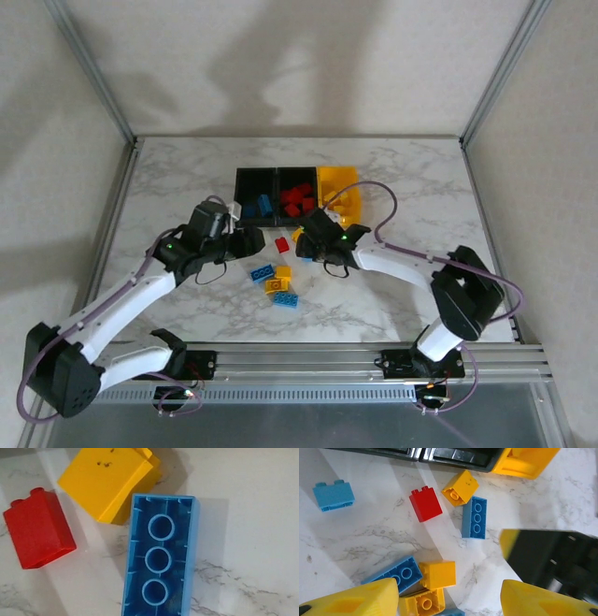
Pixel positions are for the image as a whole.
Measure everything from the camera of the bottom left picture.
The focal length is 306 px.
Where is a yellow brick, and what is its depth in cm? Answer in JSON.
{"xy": [107, 471], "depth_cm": 14.8}
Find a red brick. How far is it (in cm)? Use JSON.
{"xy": [40, 527], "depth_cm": 17.8}
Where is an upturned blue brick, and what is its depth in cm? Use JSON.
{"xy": [159, 558], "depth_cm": 15.4}
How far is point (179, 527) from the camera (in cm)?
15.1
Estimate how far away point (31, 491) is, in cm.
18.4
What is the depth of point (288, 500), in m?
0.153
